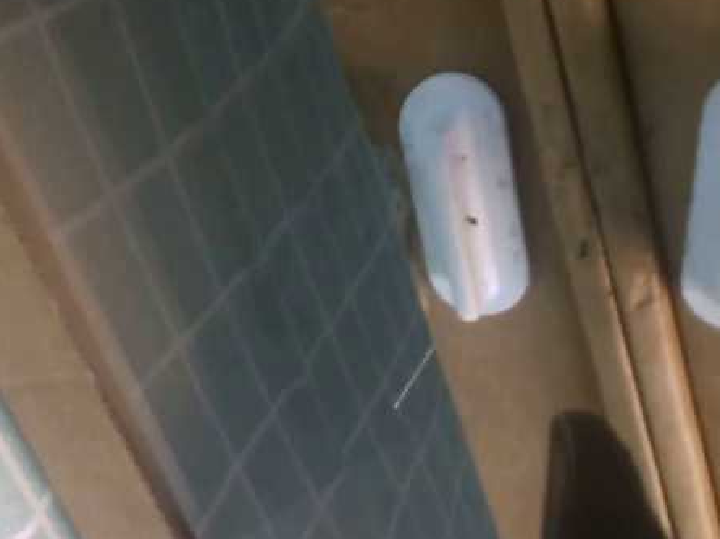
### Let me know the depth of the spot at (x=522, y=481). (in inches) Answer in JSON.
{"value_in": 6.5}

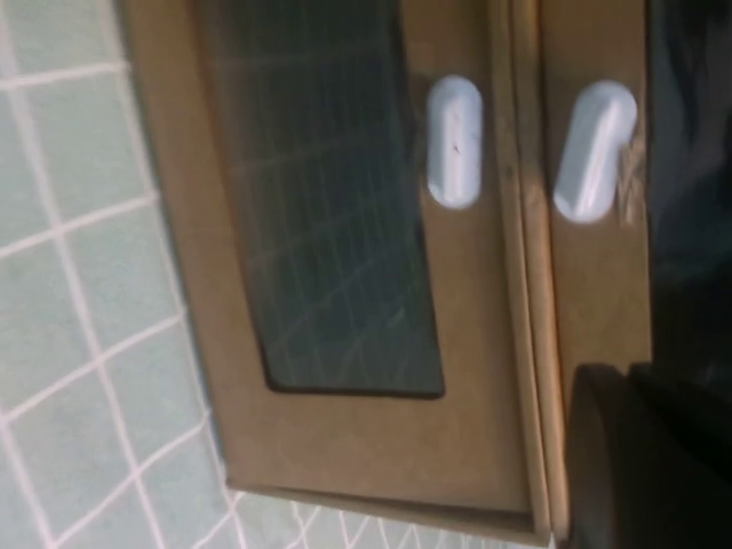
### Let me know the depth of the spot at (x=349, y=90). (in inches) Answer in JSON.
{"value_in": 8.6}

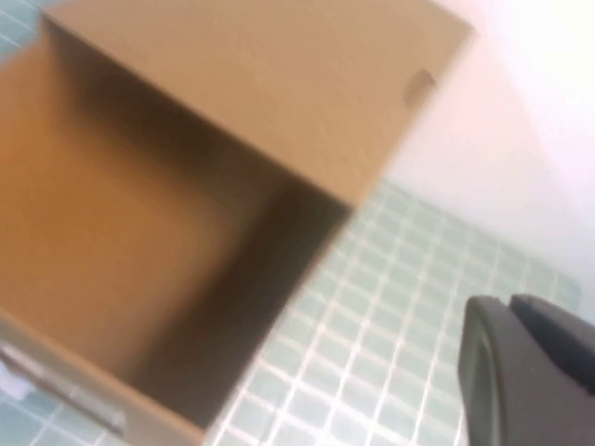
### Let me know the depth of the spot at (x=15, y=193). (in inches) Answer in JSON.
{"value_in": 19.8}

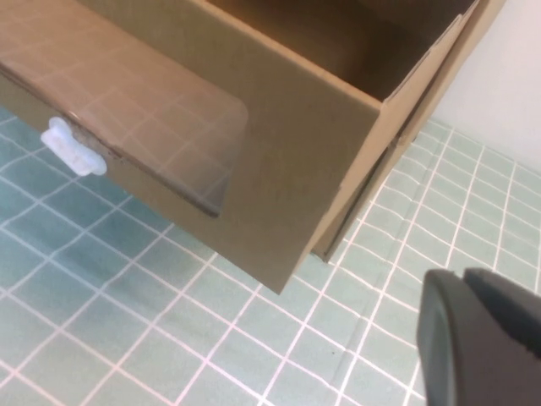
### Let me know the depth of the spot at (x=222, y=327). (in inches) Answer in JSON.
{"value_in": 15.1}

